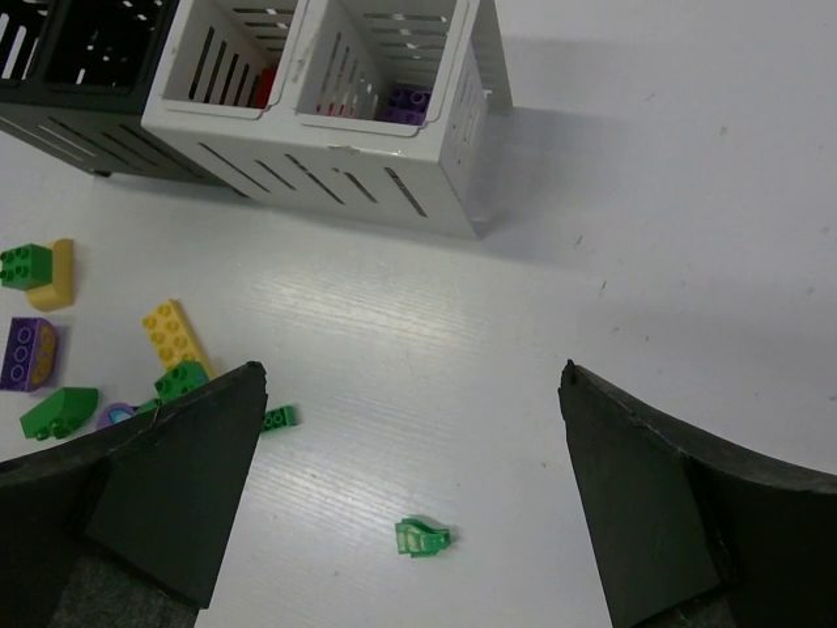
Reading the picture like a line of English text, which of the small green brick at pixel [187, 376] or the purple lego at pixel [33, 339] would you reach first? Answer: the purple lego
The gripper is over the purple lego at pixel [33, 339] and must go to the small green lego at pixel [416, 539]. Which way across the image should it move, right or left? Answer: right
Suppose the wrist-camera picture is spun 180 degrees. Of the small green brick at pixel [187, 376] or the small green lego at pixel [416, 539], which ends up closer to the image's top? Answer: the small green lego
To make the small green brick at pixel [187, 376]'s bounding box enclose the small green lego at pixel [416, 539] as well, do you extend it on the left or right side? Answer: right
